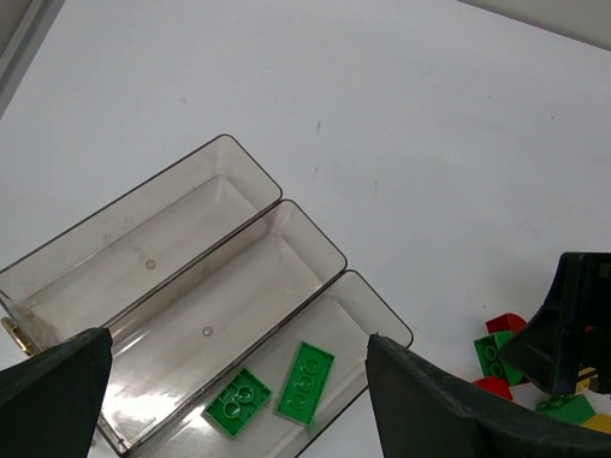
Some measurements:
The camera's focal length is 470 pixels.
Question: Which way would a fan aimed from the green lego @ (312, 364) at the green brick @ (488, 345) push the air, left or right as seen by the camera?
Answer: right

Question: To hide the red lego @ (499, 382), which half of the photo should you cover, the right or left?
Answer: right

